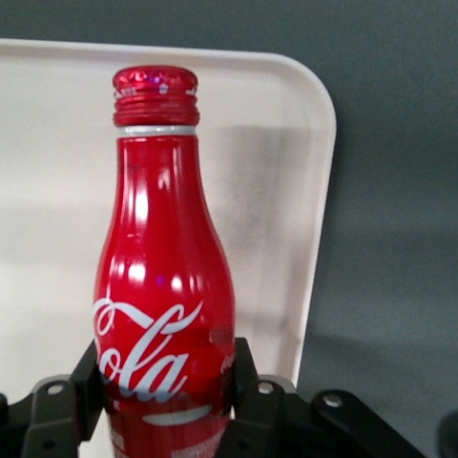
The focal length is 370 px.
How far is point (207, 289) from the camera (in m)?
0.106
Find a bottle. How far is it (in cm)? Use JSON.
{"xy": [163, 309], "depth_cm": 10.2}
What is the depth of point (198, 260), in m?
0.105
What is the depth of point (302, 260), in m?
0.194
